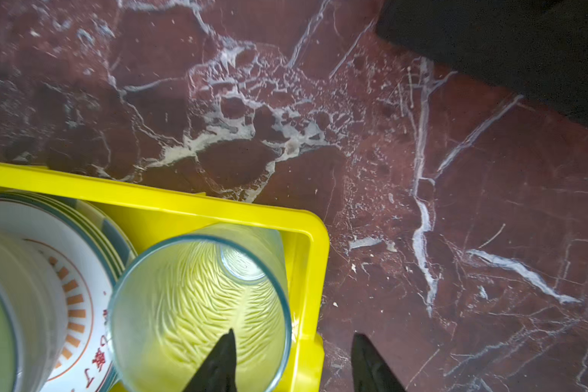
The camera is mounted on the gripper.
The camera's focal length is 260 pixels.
<question>How far in front of the tool tip does the yellow plastic bin near (191,212) sit along the approach axis, ignoring sideways offset?</question>
<answer>around 7.8 cm</answer>
<question>In the image from the wrist camera, what shift lines the gripper up on the yellow plastic bin near (191,212)?</question>
<answer>left by 6.1 cm, then up by 0.9 cm</answer>
